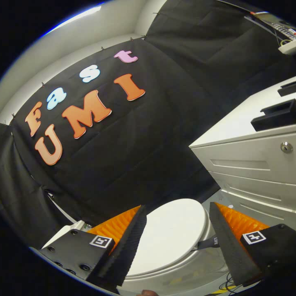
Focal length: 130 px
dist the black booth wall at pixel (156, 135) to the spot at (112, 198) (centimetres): 68.7
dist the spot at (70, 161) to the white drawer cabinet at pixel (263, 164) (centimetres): 116.9
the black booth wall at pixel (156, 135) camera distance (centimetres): 105.7
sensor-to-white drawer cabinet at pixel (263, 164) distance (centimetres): 16.6
